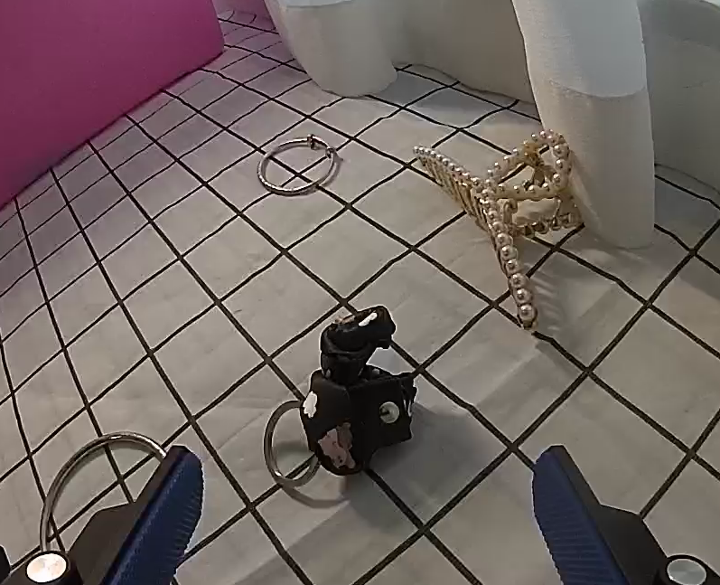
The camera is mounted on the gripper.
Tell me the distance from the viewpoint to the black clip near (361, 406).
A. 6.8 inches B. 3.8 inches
A. 6.8 inches

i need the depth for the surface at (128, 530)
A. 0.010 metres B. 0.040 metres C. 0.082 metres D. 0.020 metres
C. 0.082 metres

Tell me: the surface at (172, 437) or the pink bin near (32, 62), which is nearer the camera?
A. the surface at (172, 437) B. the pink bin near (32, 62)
A. the surface at (172, 437)

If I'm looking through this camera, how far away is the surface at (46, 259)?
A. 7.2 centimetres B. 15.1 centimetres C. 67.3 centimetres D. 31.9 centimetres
D. 31.9 centimetres

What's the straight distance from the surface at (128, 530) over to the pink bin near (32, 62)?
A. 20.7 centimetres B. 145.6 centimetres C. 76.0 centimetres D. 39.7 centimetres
D. 39.7 centimetres

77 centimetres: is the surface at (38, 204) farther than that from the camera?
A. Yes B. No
B. No

